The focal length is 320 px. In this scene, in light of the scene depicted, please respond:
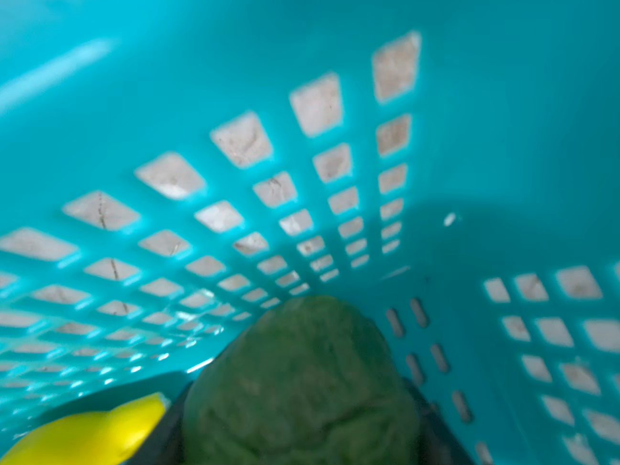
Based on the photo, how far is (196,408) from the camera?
0.078 m

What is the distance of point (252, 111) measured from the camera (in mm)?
47

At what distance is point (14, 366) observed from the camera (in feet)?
0.321

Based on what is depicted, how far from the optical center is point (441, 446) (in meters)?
0.071

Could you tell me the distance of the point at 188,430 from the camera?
0.243 ft

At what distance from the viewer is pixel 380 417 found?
68mm

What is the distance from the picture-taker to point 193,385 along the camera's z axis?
3.12 inches
